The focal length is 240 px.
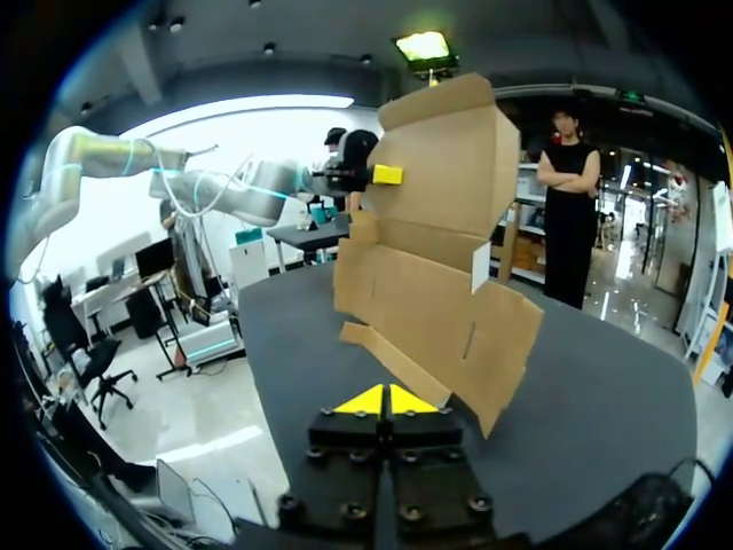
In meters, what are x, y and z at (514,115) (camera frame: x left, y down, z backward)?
(-1.715, -2.316, -2.111)

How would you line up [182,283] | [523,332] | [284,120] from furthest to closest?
[284,120], [182,283], [523,332]

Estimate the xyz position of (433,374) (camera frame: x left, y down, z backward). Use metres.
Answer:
(-0.066, 0.105, -0.297)

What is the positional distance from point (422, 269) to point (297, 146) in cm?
335.3

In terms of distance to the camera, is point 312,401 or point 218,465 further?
point 218,465

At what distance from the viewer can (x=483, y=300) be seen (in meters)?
0.221

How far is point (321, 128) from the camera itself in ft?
9.140

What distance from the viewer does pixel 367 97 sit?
9.246ft

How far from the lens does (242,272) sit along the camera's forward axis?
98.42 inches

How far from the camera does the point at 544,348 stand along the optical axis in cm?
36.2

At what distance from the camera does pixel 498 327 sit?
204mm

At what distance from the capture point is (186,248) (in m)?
1.277

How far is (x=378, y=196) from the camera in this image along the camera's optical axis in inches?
13.38

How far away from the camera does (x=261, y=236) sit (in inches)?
101.89

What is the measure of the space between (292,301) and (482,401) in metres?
0.522

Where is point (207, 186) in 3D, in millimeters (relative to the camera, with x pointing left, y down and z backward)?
(383, -236, -384)

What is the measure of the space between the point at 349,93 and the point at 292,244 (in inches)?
115.46

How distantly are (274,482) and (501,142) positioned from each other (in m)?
1.255

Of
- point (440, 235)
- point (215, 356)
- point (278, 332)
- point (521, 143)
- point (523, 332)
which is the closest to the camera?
point (523, 332)

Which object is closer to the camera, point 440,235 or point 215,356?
point 440,235

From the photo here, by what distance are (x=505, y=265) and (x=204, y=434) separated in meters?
2.929

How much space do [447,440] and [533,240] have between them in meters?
2.864

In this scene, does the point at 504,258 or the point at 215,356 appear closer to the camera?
the point at 215,356
